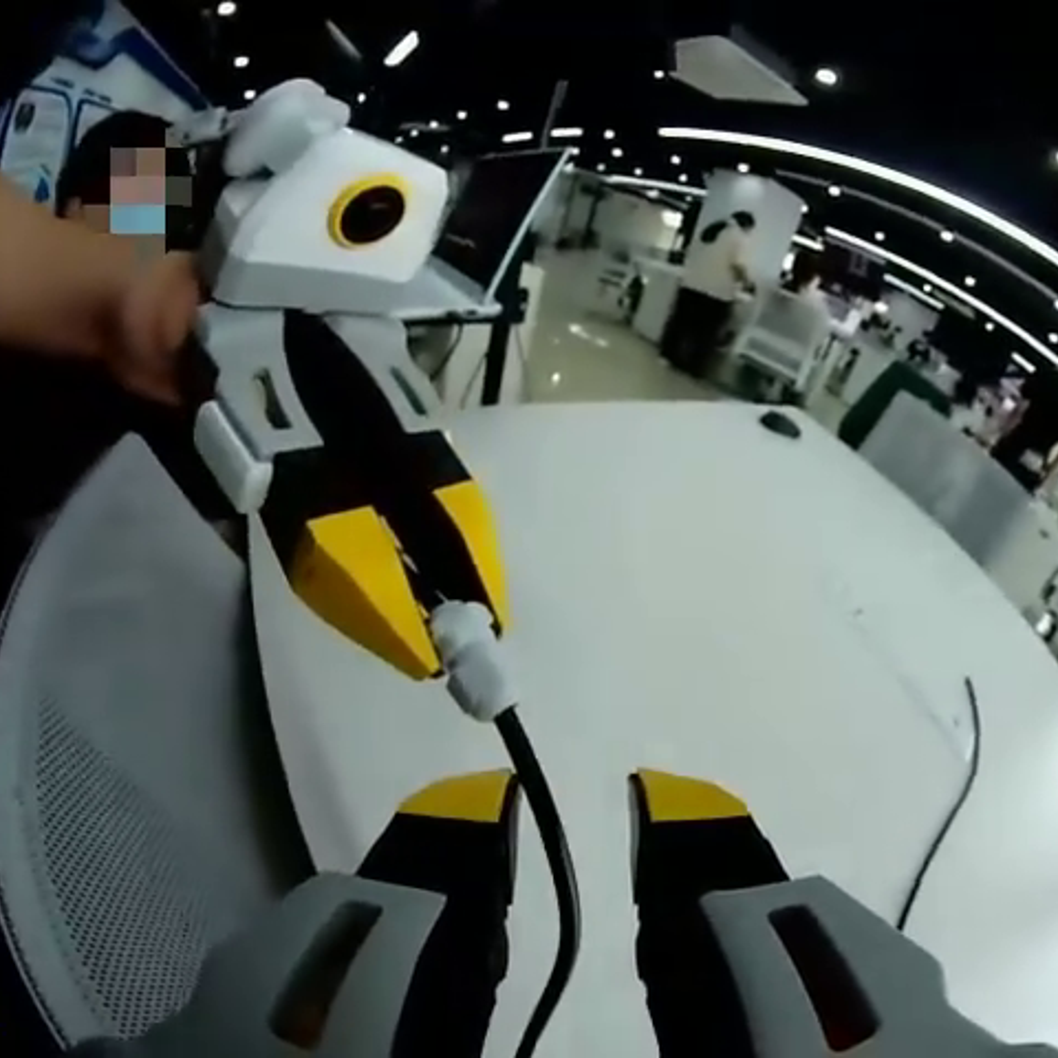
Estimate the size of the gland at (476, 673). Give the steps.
Real size ≈ 3.3 cm
Edges: (451, 599), (491, 718)
Size in the image = √((491 − 451)² + (718 − 599)²) = 126 px
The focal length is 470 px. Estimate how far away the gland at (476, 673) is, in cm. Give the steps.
Depth = focal length × real size / size in the image = 470 × 3.3 / 126 = 12.3 cm
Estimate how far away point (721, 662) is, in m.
0.390
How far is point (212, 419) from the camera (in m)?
0.097
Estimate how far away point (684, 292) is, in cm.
317.9
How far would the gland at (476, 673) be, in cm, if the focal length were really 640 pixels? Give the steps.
Depth = focal length × real size / size in the image = 640 × 3.3 / 126 = 16.8 cm
